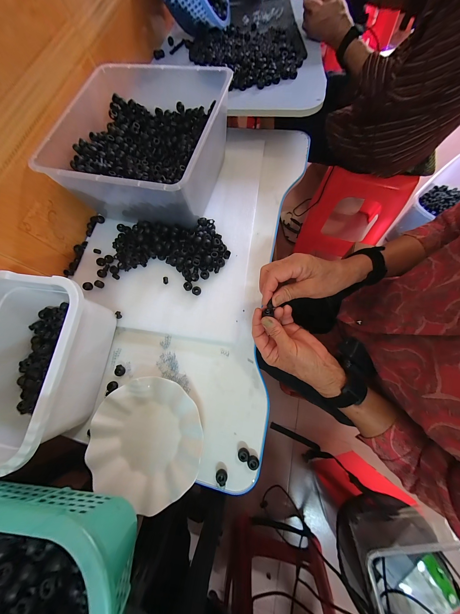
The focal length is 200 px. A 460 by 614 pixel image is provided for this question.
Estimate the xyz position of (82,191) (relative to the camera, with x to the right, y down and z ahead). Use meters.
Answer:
(-0.280, -0.219, 0.373)

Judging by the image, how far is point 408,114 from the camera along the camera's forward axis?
0.488 meters

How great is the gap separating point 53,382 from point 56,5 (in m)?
0.638

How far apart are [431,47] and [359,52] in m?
0.185

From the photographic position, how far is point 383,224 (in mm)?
766

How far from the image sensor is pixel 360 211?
3.814 feet

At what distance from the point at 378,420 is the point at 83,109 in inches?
30.62

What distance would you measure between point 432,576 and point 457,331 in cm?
71.8

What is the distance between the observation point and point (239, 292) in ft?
1.283

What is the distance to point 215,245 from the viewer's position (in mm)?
398

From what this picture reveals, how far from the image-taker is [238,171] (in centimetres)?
48.2

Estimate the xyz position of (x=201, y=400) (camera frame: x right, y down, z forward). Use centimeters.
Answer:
(-5.0, 16.2, 34.3)

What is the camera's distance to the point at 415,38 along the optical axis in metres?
0.410

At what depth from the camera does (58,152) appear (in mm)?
374

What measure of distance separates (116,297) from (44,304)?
13.5 cm

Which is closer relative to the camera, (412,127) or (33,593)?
(33,593)

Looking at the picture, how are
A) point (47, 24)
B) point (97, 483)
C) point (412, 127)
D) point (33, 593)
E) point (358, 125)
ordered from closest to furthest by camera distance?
point (33, 593)
point (97, 483)
point (47, 24)
point (412, 127)
point (358, 125)

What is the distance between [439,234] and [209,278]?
0.372 meters

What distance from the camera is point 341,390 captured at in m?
0.280

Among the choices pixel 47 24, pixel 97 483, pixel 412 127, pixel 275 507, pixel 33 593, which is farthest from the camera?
pixel 275 507

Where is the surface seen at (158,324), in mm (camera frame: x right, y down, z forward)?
(-139, 34, 384)

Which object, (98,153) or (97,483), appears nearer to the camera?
(97,483)

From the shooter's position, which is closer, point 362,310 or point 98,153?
point 362,310
